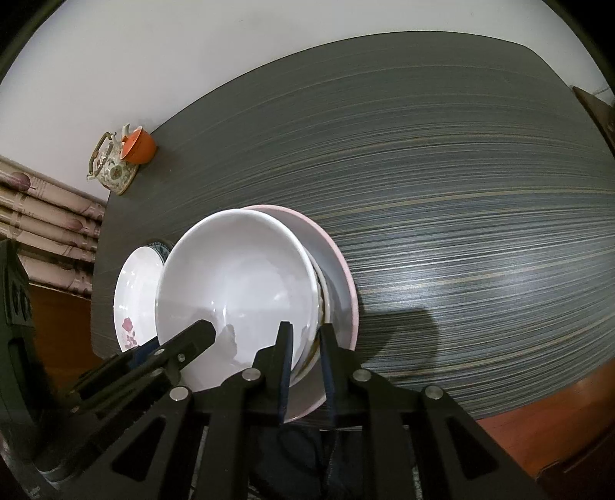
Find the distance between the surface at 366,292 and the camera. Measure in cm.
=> 17.9 centimetres
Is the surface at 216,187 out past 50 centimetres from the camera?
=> no
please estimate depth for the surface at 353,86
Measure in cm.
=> 22.8 centimetres
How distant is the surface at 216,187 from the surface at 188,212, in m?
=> 0.052 metres
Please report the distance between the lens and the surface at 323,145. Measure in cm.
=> 22.3 centimetres
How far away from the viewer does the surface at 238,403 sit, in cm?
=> 6.1 centimetres
